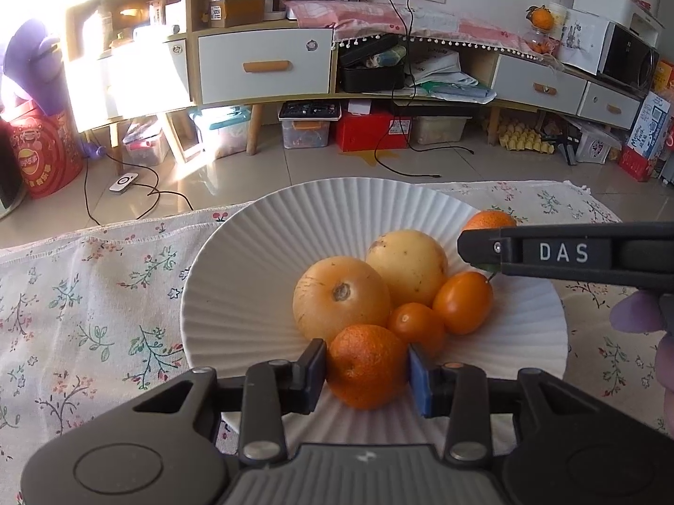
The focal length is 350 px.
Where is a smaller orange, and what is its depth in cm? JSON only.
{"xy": [412, 323], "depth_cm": 16.9}
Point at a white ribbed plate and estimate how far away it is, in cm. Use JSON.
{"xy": [236, 314], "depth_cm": 17.3}
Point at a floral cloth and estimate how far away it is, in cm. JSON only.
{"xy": [90, 303], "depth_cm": 19.4}
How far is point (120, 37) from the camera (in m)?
0.623
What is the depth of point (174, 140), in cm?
88.6
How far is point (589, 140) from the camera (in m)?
1.234
